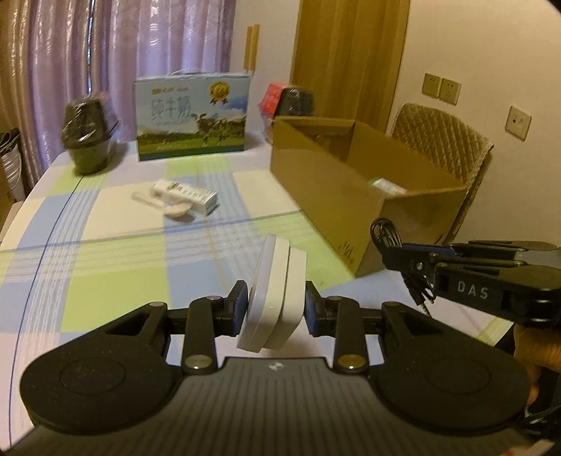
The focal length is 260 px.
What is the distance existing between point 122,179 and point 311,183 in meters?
0.396

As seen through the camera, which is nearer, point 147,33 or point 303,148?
point 303,148

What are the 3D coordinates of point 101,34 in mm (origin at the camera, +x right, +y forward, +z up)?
(-936, 886, 1013)

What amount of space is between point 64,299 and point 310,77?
87.6cm

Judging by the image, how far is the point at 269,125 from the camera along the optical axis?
0.670 metres

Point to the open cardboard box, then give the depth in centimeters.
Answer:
(315, 182), 40.1 centimeters

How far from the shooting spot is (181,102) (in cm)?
52.3

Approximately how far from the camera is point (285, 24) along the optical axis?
70.8 cm

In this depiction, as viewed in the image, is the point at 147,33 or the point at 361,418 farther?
the point at 147,33

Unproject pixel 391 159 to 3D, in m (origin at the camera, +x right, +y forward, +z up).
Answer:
(0.243, 0.497, 0.131)

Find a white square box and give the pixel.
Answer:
(275, 294)

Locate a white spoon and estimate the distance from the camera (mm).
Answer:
[175,210], 396 mm

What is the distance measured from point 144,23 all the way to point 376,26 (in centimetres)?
118.2

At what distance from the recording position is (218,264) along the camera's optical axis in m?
0.340

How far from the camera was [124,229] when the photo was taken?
1.208ft

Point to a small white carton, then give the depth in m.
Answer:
[184, 195], 0.418 m

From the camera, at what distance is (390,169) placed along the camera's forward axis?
506 millimetres

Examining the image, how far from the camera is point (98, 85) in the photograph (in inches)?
40.94

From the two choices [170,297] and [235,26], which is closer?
[170,297]

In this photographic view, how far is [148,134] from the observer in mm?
535

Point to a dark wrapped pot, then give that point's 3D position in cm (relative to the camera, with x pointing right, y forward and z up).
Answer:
(89, 139), at (-39.7, 43.4, 17.9)

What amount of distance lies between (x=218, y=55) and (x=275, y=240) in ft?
4.923

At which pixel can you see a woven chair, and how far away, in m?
[445,143], 0.731 m
